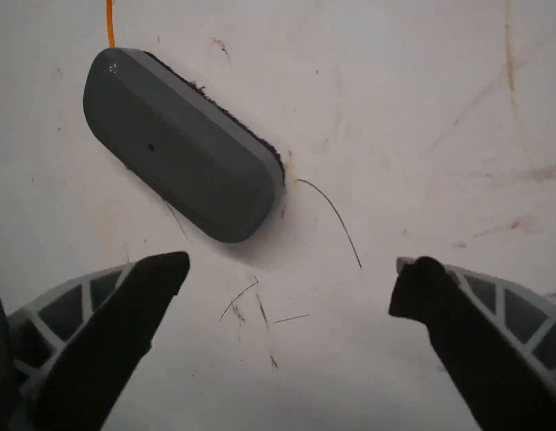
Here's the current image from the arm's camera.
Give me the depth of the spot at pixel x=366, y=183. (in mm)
Estimated at 160 mm.
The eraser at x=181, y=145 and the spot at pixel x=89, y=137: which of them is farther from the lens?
It's the spot at pixel x=89, y=137.
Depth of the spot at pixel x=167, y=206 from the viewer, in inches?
Roughly 8.6 in.
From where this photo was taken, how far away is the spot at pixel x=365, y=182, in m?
About 0.160 m from the camera.
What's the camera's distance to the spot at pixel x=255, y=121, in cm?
Around 16.7 cm.
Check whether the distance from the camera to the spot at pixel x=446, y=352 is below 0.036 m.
No
